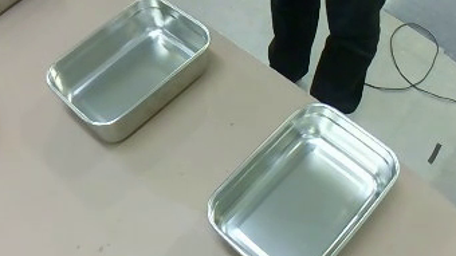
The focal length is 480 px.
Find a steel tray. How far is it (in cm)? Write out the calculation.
Pixel: (313, 184)
Opposite edges: (259, 148), (351, 236)
Size in pixels = sqrt((351 - 259)**2 + (236 - 148)**2) = 127 px
Physical size ~ 13.1 cm
Distance = focal length * physical size / size in pixels = 480 * 13.1 / 127 = 49.5 cm
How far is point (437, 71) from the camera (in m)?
1.662
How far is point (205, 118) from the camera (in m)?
0.581
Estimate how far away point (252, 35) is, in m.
1.830
